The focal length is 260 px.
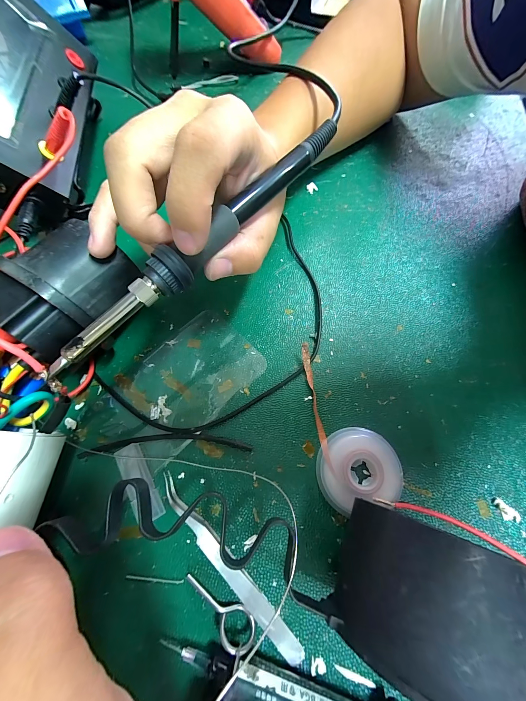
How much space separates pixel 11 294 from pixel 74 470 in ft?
0.360

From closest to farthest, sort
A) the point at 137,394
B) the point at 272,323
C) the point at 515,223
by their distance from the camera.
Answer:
the point at 137,394 < the point at 272,323 < the point at 515,223

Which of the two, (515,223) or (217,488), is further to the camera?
(515,223)

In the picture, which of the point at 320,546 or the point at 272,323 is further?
the point at 272,323

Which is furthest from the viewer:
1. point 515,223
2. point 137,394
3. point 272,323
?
point 515,223

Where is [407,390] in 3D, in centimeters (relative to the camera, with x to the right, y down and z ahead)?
(10.3, 2.9, 18.9)

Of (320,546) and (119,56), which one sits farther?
(119,56)

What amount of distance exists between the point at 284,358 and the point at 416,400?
9.7cm

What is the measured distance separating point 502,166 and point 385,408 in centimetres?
30.2

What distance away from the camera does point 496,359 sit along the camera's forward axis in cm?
19.7

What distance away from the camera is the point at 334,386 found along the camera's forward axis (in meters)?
0.189

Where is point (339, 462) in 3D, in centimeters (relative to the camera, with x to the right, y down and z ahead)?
(4.8, 7.0, 16.5)

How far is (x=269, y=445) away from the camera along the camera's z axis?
0.572 feet

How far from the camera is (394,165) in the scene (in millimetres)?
278

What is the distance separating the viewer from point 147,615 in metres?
0.142

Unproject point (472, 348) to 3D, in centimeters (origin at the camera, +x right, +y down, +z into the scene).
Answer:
(15.9, -0.2, 20.1)

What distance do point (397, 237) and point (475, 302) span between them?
86 millimetres

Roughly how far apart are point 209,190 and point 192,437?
141 mm

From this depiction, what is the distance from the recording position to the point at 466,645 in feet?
0.267

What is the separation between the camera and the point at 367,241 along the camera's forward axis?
24.0 centimetres

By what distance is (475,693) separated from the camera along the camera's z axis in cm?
7.7

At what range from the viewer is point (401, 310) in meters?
0.216

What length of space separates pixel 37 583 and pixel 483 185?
40.8cm
